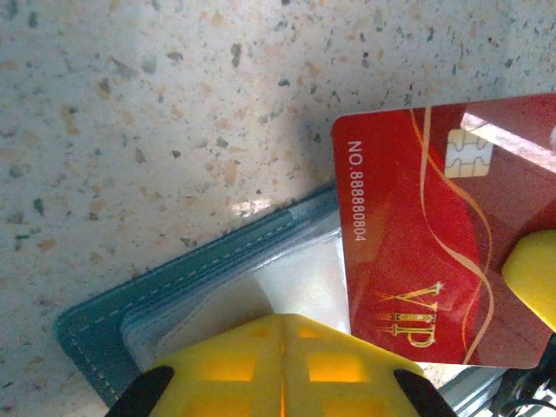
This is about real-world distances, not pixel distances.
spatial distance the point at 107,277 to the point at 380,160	0.063 m
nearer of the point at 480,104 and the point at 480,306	The point at 480,104
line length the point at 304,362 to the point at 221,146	0.047 m
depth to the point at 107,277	0.071 m
